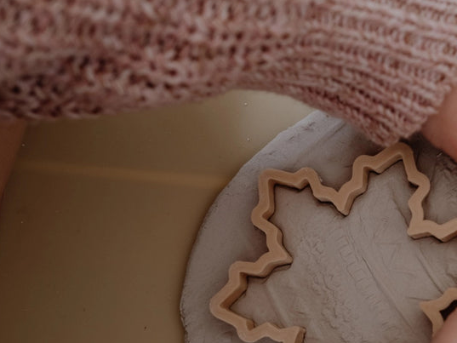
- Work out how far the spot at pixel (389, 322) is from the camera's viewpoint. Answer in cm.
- Estimated at 33.0 centimeters.
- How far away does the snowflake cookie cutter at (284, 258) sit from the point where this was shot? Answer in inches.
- Looks like 13.3 inches.
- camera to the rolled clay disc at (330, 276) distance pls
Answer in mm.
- The camera is 338 millimeters from the rolled clay disc at (330, 276).
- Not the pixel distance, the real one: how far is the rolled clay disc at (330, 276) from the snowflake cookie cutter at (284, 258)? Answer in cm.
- Around 1.7 centimeters.
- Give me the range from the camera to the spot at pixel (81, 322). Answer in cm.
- Maybe 35.6 centimeters.
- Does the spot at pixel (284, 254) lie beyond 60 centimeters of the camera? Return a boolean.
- False
